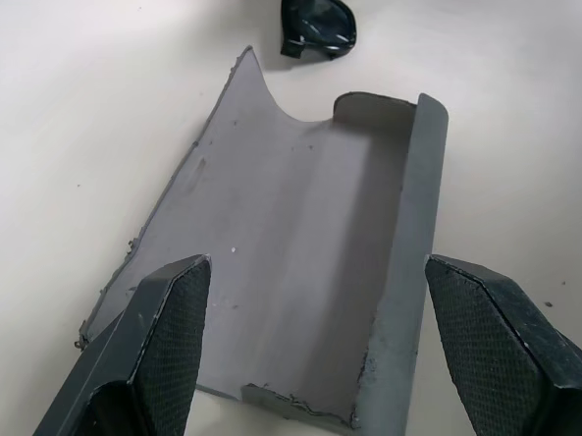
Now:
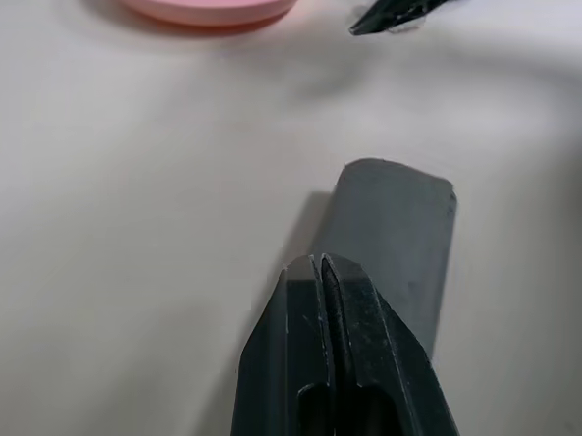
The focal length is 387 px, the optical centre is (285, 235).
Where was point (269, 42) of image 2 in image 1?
out of view
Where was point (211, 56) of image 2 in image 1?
out of view
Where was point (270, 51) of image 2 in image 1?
out of view
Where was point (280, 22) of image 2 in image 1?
out of view
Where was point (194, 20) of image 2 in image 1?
out of view
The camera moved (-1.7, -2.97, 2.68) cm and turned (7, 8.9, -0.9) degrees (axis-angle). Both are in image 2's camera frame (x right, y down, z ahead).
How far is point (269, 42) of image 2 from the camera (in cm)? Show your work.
In image 1: out of view, so can't triangulate
Estimated depth ≈ 29.7 cm
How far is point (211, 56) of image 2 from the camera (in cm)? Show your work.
In image 1: out of view, so can't triangulate
Estimated depth ≈ 28.0 cm
